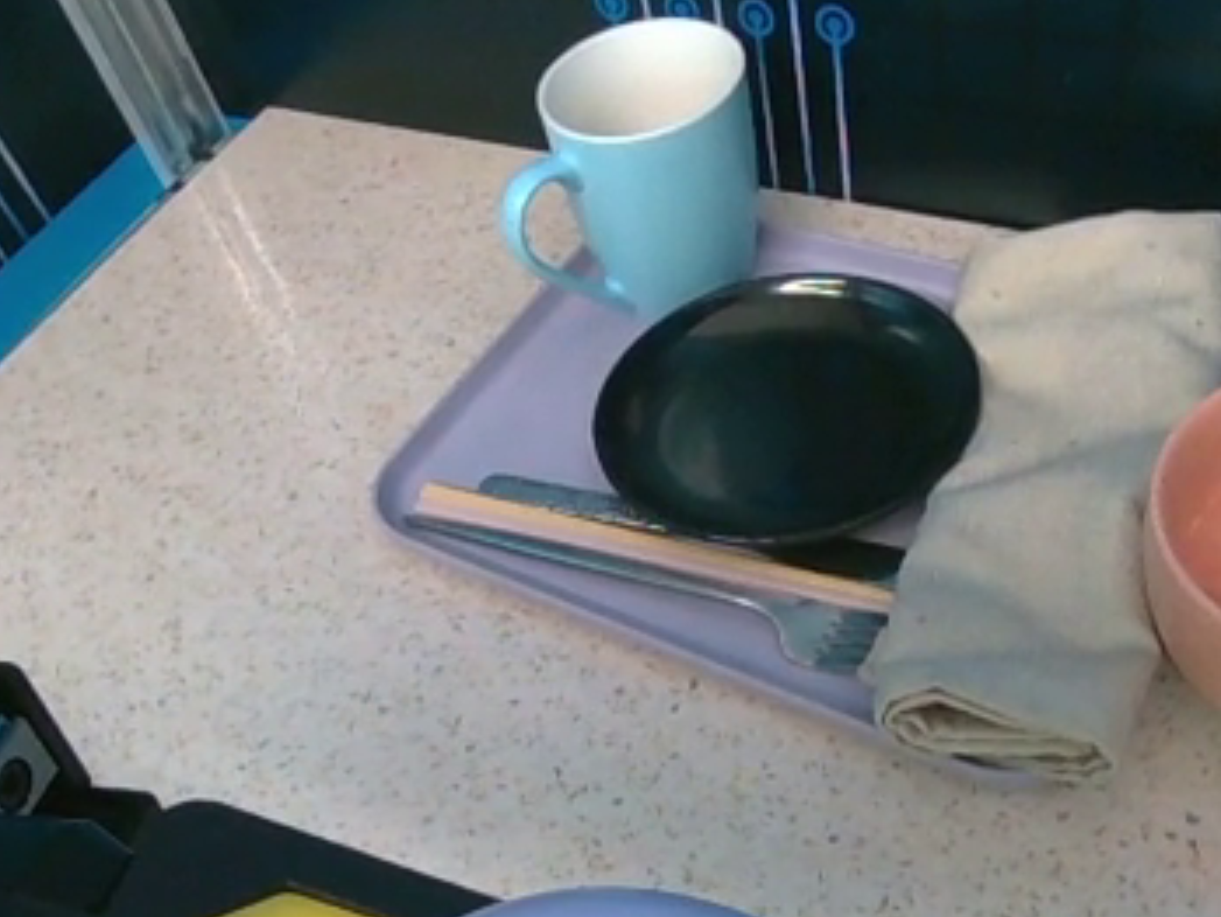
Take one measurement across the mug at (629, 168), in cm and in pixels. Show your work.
Physical span ≈ 11.2 cm
Edge pixels: (629, 22), (629, 302)
Apparent span = 302 - 22 = 280 px
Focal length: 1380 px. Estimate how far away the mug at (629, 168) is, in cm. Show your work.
Distance = focal length * physical span / apparent span = 1380 * 11.2 / 280 = 55.2 cm
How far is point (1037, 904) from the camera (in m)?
0.41
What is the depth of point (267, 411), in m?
0.63
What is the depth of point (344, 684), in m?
0.52
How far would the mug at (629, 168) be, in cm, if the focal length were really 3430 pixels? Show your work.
Distance = focal length * physical span / apparent span = 3430 * 11.2 / 280 = 137.2 cm
